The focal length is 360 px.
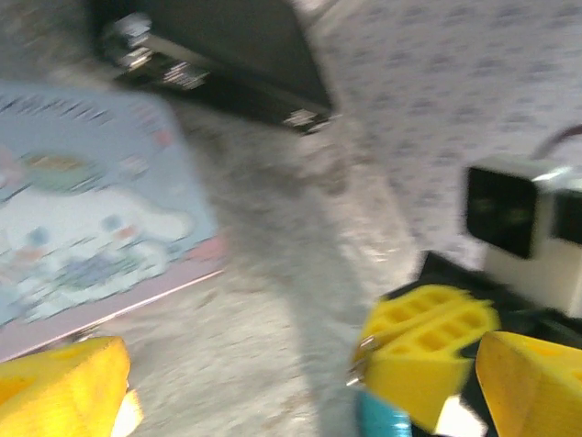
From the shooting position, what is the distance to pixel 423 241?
0.74 metres

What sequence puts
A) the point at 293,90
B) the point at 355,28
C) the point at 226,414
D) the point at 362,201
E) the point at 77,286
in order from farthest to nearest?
the point at 355,28, the point at 362,201, the point at 293,90, the point at 226,414, the point at 77,286

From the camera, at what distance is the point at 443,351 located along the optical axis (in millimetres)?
140

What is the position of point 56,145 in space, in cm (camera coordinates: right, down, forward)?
(-12.1, -3.8, 18.5)

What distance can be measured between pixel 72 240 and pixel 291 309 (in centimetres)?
23.6

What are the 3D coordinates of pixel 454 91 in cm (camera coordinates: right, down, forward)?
(31.4, -24.4, 68.2)

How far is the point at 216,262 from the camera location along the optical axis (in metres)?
0.23

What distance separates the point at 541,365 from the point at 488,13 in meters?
0.76

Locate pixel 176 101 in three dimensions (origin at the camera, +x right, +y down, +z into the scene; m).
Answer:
(-0.117, -0.120, 0.369)

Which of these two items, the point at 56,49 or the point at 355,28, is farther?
the point at 355,28

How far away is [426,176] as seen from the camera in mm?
730

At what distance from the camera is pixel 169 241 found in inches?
8.33

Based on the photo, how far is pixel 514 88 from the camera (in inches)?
24.51

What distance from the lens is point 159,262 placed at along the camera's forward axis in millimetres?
202

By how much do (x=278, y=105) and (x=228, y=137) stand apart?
0.07 meters

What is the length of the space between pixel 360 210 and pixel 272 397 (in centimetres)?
32.9

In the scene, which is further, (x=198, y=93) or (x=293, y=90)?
(x=293, y=90)

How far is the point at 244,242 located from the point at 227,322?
0.273 feet

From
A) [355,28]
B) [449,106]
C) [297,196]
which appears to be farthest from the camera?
[355,28]

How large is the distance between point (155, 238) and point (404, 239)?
519 millimetres

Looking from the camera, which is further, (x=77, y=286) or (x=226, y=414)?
(x=226, y=414)

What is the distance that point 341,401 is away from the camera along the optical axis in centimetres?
36.6

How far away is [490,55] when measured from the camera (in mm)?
640
